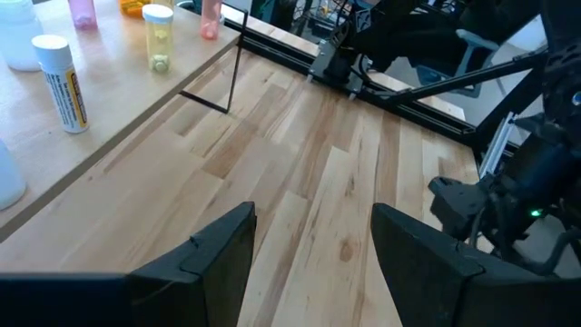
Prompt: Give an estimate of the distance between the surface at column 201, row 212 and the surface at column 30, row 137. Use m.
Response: As the crow flies, the surface at column 201, row 212 to the surface at column 30, row 137 is 0.202 meters.

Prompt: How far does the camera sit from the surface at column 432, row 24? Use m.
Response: The depth at the surface at column 432, row 24 is 0.512 meters.

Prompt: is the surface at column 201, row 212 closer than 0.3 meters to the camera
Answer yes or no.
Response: No

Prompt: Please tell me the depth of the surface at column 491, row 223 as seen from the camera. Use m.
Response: Relative to the camera, the surface at column 491, row 223 sits at a depth of 0.304 meters.

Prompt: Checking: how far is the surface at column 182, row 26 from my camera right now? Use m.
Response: The surface at column 182, row 26 appears at a camera distance of 0.394 meters.

